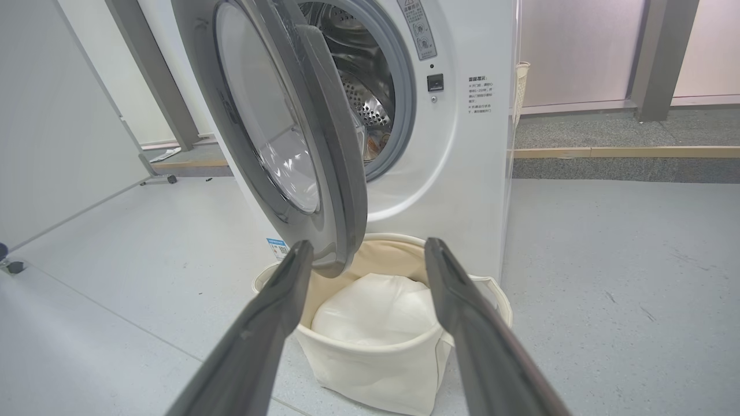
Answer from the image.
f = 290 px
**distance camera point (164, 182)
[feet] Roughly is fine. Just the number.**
7

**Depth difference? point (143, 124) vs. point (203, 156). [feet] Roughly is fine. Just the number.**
1

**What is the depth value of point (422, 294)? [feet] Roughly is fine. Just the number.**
2

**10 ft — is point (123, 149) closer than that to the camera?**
Yes

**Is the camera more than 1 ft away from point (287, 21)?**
No

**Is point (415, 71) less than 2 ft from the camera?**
Yes

